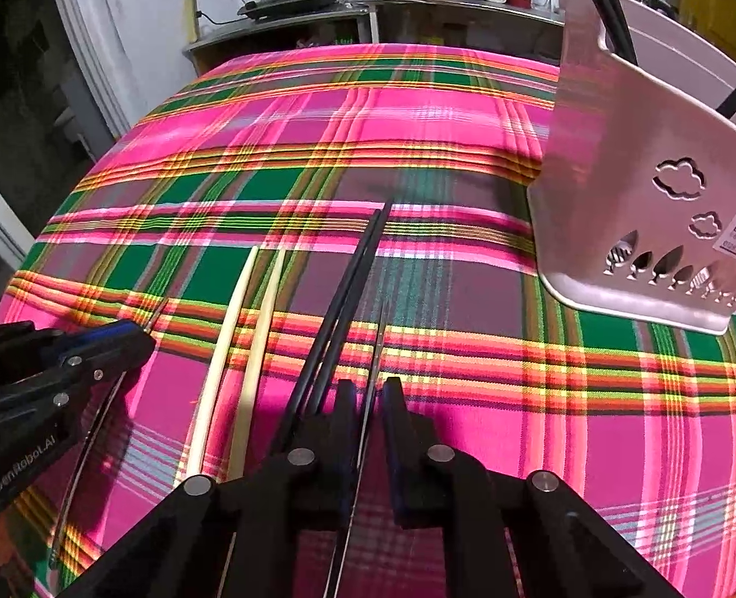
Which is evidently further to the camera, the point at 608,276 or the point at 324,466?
the point at 608,276

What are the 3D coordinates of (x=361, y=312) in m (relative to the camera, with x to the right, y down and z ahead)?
(-0.003, 0.006, 0.147)

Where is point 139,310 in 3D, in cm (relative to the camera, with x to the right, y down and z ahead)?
(-13.2, 0.6, 16.2)

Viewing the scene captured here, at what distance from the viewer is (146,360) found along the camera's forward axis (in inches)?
5.57

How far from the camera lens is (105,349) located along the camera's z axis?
116 mm

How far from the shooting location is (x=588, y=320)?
0.133 m

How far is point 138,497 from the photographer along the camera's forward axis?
0.344ft

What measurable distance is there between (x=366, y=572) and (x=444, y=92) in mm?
351

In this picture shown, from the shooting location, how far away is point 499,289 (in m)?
0.146

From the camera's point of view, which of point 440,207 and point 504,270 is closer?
point 504,270

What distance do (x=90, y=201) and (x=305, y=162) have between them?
238 mm

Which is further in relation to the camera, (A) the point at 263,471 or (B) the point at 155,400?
(B) the point at 155,400

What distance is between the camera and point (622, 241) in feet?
0.353

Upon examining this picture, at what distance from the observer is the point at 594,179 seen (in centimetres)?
9.9

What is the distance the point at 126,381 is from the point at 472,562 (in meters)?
0.171

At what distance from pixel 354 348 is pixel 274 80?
0.367 metres

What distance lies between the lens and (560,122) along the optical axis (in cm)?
13.2

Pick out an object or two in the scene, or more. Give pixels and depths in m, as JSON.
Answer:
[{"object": "pink basket", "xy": [640, 203], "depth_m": 0.088}, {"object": "plaid cloth", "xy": [313, 148], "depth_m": 0.227}, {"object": "black chopsticks", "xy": [351, 290], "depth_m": 0.153}, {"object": "pale chopsticks", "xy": [261, 332], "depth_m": 0.142}]
